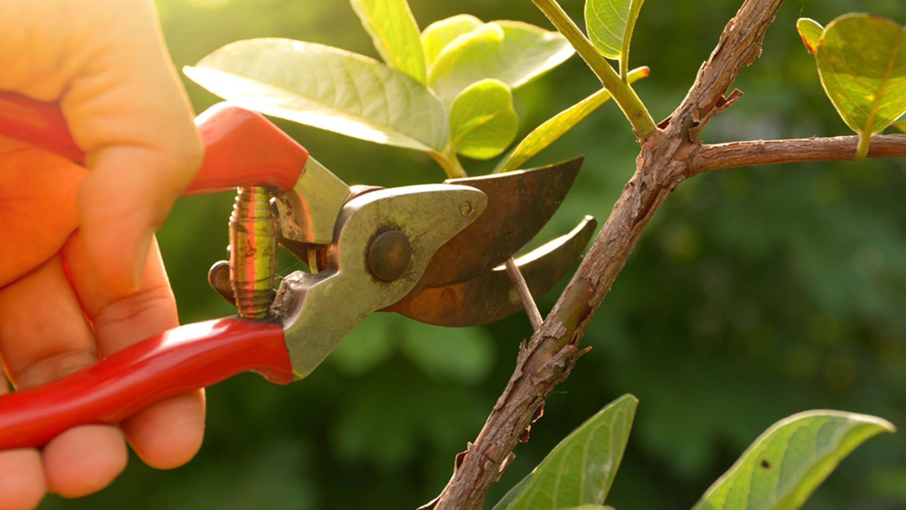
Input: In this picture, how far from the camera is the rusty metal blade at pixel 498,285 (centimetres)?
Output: It's about 23.7 centimetres away.
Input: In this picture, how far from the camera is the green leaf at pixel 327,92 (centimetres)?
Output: It's about 21.5 centimetres away.
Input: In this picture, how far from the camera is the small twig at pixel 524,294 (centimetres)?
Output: It's about 22.4 centimetres away.
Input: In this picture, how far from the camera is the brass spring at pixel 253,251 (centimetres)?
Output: It's about 20.4 centimetres away.
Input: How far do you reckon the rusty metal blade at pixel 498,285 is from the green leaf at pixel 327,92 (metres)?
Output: I'd say 0.067 metres.
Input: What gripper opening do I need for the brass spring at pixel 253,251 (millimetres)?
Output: It measures about 11 millimetres.
